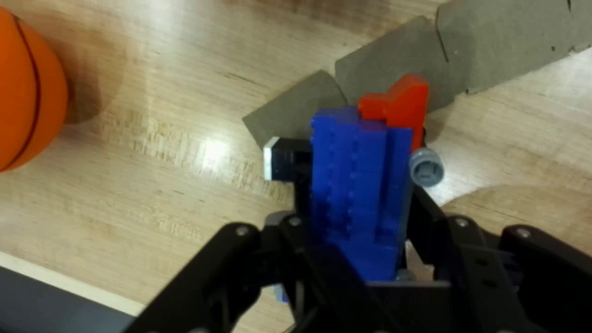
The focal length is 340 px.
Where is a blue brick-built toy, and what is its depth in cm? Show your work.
Pixel: (360, 188)
Edges: (311, 193), (410, 193)
Size in the image = 410 − 311 = 99 px
Physical size ≈ 4.0 cm
Depth = focal length × physical size / size in the image = 340 × 4.0 / 99 = 13.7 cm
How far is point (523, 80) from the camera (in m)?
0.16
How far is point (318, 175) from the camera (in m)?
0.14
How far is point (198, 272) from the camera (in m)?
0.10
